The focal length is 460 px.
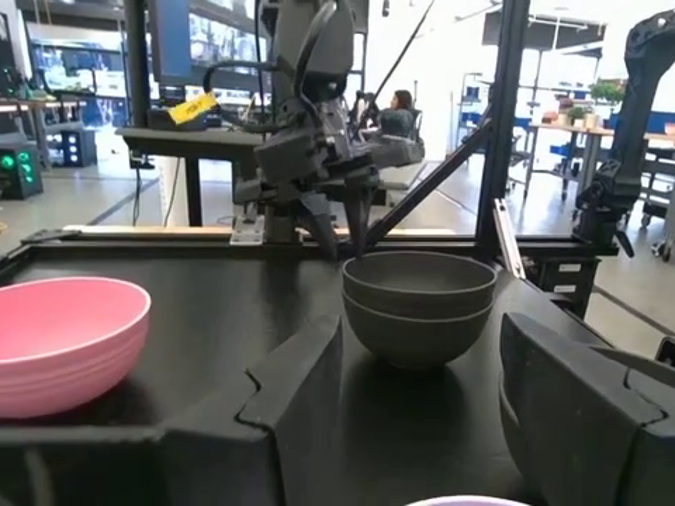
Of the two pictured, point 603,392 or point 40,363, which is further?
point 40,363

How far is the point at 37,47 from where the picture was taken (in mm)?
5340

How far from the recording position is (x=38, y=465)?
0.04 m

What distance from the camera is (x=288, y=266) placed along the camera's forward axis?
0.72 m

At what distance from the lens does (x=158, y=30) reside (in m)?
1.12

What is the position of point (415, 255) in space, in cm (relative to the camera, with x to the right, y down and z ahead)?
(9.1, 0.3, 52.1)

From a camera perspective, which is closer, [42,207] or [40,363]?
[40,363]

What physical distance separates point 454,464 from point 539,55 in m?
5.51

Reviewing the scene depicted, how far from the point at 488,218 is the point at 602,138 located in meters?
3.94

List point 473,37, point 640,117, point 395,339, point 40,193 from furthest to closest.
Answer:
point 40,193 → point 473,37 → point 640,117 → point 395,339

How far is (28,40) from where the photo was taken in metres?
5.22

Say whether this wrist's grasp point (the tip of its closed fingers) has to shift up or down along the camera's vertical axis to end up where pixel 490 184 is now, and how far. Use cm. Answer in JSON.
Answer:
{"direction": "up", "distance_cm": 14.1}

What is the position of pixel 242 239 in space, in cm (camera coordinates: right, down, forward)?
(-15.9, -2.2, 79.7)

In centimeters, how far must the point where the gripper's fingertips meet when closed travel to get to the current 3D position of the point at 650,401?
5.4

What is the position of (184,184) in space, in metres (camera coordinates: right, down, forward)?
(-0.605, -0.273, 1.894)

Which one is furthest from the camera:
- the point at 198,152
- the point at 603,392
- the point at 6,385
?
the point at 198,152

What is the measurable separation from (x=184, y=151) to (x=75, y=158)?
5388 millimetres

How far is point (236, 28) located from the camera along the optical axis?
4.496ft

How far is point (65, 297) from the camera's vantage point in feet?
1.47

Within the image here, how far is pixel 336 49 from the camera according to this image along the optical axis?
1.229 feet

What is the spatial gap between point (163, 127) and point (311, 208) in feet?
3.32

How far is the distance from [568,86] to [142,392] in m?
5.60

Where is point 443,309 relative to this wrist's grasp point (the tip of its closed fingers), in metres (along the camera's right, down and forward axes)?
(0.069, 0.028, 0.270)

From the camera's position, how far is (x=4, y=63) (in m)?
5.03

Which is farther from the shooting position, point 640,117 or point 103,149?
point 103,149

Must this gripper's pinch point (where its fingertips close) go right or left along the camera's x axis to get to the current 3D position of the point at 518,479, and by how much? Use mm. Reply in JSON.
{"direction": "right", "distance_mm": 108}

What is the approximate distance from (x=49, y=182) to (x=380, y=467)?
6.38 metres
